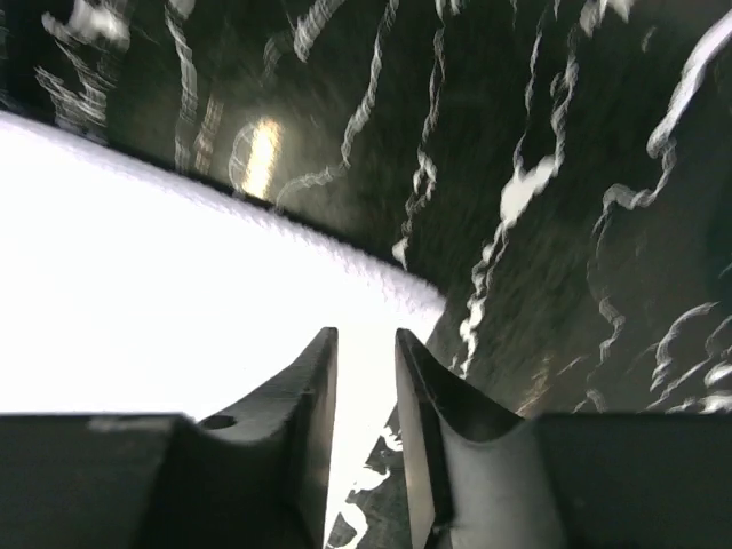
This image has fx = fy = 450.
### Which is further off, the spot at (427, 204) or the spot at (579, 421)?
The spot at (427, 204)

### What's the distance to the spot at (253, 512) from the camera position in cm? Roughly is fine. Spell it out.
Six centimetres

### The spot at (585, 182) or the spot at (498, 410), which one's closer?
The spot at (498, 410)

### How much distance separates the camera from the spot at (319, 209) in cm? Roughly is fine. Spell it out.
Nineteen centimetres

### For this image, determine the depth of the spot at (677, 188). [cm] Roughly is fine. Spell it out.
Sixteen centimetres

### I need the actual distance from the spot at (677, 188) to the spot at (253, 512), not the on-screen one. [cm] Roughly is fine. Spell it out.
Eighteen centimetres

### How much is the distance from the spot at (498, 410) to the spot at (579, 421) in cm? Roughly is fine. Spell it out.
Five centimetres

